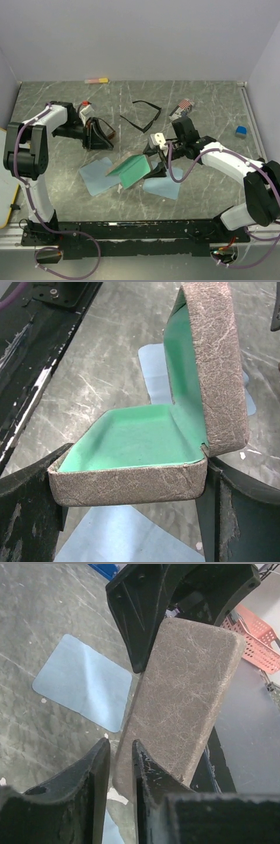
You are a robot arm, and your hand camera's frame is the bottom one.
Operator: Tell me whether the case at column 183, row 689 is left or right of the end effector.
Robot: Right, judging by the image.
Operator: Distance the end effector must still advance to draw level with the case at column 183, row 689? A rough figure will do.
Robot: Close to 5 centimetres.
